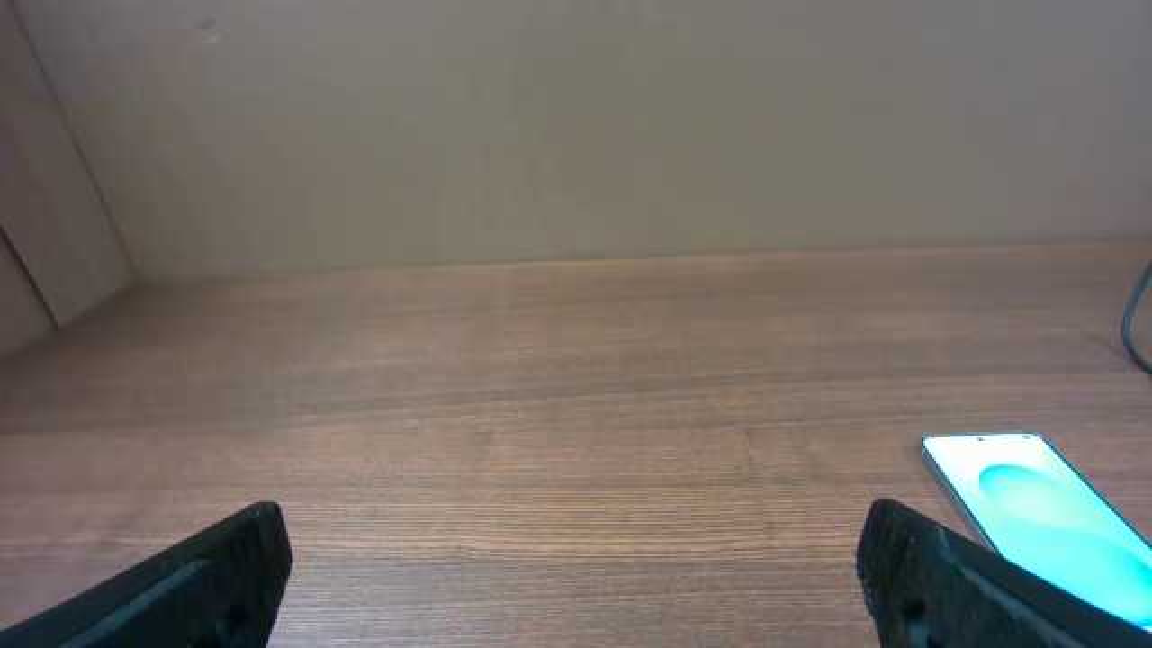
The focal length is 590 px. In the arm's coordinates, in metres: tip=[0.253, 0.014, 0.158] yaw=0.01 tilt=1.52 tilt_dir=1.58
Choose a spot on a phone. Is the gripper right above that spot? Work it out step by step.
Phone: pixel (1034, 510)
Going straight down, the gripper lands: below the picture
Offset right in the picture: about 0.230 m
Offset up in the picture: about 0.149 m
Picture right, in the arm's axes = (cos(yaw), sin(yaw)) = (cos(0.01), sin(0.01)) = (1.000, 0.010)
Picture up, in the arm's axes = (-sin(yaw), cos(yaw)) = (-0.010, 1.000)
Move = offset right * picture right + offset up * picture up = 0.230 * (1.000, 0.010) + 0.149 * (-0.010, 1.000) = (0.229, 0.151) m
New position = tip + move = (0.253, 0.014) + (0.229, 0.151) = (0.482, 0.165) m
Length of the move = sqrt(0.229^2 + 0.151^2) = 0.274 m
Lined up (within 0.02 m)? 0.274 >= 0.02, so no
